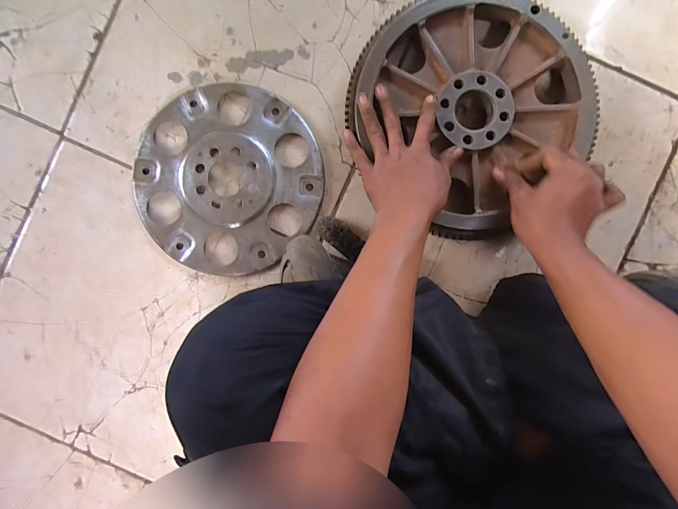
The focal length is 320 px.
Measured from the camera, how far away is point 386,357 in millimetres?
231

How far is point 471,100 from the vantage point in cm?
44.8

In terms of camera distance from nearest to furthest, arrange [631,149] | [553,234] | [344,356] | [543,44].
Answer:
1. [344,356]
2. [553,234]
3. [543,44]
4. [631,149]

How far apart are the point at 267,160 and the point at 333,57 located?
174 millimetres

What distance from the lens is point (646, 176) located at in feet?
1.49

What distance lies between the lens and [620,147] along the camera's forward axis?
45.2 centimetres

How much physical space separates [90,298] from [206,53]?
1.265ft

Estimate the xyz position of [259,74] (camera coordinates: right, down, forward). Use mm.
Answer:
(-112, -254, 446)

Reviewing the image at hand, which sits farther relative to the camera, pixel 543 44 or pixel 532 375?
pixel 543 44

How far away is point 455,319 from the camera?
1.214ft

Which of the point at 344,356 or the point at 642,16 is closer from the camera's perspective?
the point at 344,356

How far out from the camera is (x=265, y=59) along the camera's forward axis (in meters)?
0.45

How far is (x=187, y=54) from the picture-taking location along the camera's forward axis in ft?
1.45

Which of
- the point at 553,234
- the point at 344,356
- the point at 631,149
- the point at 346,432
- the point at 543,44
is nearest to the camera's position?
the point at 346,432

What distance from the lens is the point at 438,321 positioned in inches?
14.22

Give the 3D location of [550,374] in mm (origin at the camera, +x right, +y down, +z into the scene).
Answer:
(226, 129, 342)

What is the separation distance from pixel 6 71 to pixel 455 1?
0.61 meters

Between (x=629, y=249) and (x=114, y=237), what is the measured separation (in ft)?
2.42

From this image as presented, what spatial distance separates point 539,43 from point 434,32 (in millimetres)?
134

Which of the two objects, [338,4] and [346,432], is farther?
[338,4]

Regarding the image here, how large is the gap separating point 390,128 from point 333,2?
217mm

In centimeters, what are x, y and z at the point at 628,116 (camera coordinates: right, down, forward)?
(40.9, -19.5, 45.1)

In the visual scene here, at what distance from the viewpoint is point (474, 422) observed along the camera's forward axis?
0.33 meters
